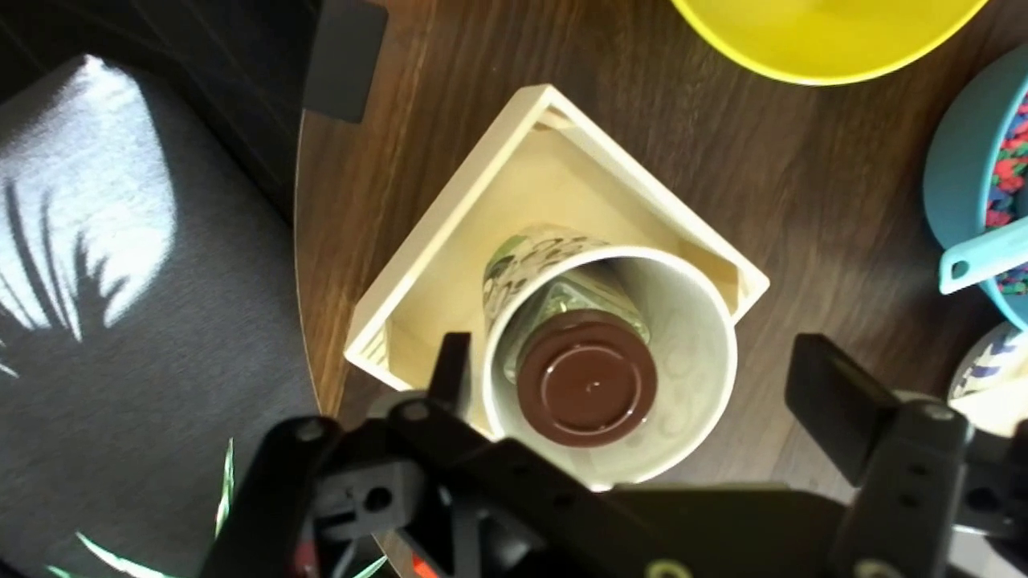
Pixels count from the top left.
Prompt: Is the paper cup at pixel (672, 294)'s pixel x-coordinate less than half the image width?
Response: no

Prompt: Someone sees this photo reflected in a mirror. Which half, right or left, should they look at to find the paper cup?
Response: left

